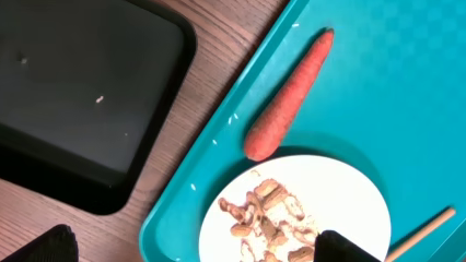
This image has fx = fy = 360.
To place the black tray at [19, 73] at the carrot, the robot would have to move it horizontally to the right in the image.
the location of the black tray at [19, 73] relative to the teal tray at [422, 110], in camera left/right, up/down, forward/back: 14.6 inches left, 1.3 inches up and 0.8 inches back
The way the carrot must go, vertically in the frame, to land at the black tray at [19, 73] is up.
